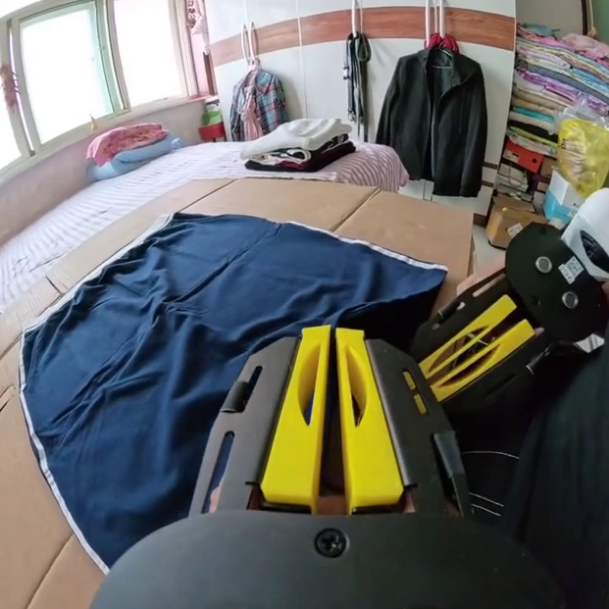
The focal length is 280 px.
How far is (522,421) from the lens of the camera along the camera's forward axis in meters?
0.186

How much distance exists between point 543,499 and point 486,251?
1975 mm

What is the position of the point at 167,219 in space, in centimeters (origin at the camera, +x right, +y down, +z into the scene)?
(-37.4, -23.7, 69.1)

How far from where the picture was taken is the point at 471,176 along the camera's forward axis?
5.051ft

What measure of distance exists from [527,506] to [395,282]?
34.0 cm

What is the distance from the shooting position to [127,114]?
201.8cm

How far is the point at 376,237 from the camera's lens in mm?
532

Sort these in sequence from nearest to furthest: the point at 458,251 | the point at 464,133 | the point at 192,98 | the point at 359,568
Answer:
the point at 359,568 → the point at 458,251 → the point at 464,133 → the point at 192,98

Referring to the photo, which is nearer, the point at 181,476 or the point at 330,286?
the point at 181,476

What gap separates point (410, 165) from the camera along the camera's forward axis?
1.745 metres

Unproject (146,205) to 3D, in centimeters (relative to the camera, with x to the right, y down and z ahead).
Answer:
(-59.1, -37.8, 91.6)

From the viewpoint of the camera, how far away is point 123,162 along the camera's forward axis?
1687 mm

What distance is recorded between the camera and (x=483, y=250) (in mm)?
1678

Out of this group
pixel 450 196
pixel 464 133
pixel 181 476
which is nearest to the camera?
pixel 181 476

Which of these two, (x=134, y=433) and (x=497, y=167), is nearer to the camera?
(x=134, y=433)

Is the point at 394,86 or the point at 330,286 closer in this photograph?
the point at 330,286

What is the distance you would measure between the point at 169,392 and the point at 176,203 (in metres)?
0.765

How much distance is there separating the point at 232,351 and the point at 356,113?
2217 millimetres

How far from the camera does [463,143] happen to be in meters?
1.473

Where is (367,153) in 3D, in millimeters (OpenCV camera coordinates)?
(280, -705, 1167)

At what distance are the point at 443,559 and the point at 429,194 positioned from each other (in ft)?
7.177

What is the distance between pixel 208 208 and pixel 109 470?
0.701m

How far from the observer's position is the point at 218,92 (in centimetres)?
240.5
